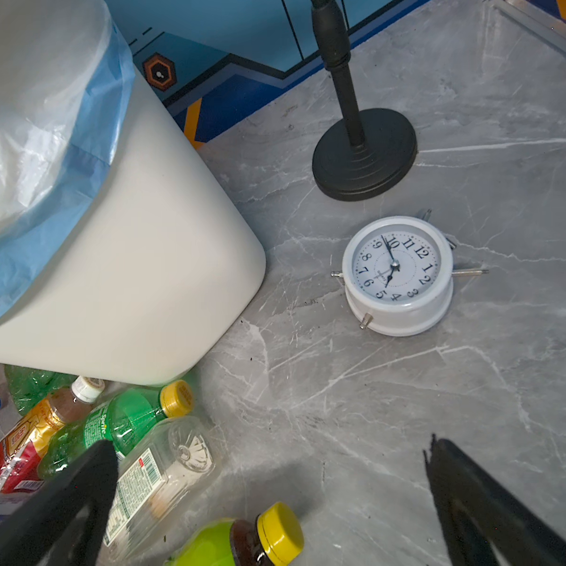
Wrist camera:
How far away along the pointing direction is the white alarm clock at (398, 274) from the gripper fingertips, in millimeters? 163
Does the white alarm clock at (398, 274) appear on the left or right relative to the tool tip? right
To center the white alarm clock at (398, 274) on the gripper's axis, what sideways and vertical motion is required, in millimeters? right: 103, then down: 26
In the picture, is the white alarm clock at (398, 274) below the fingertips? no
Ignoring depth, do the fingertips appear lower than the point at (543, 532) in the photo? no
